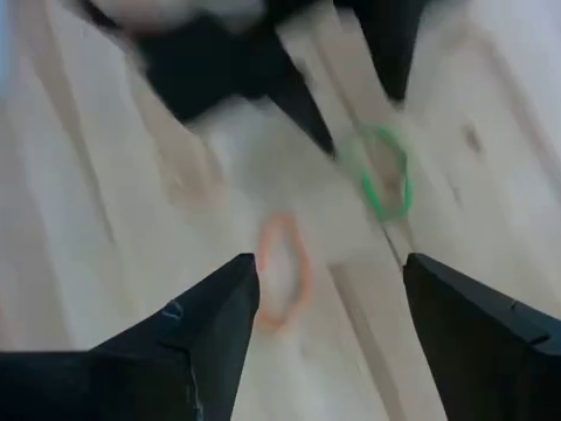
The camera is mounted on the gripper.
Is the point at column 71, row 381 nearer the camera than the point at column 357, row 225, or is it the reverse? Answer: The point at column 71, row 381 sits closer.
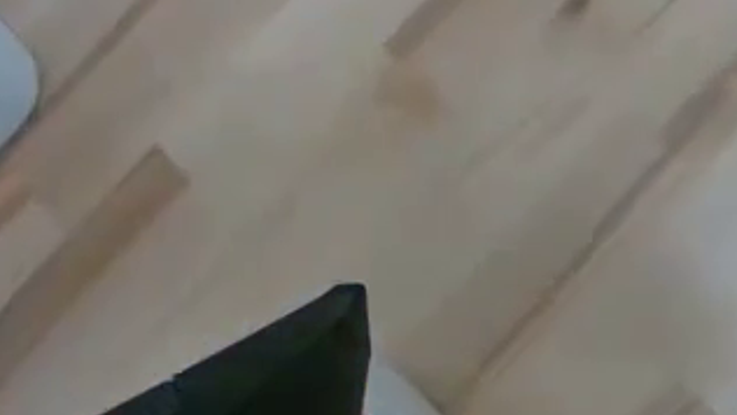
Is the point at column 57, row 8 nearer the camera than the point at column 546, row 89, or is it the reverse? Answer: The point at column 546, row 89 sits closer.
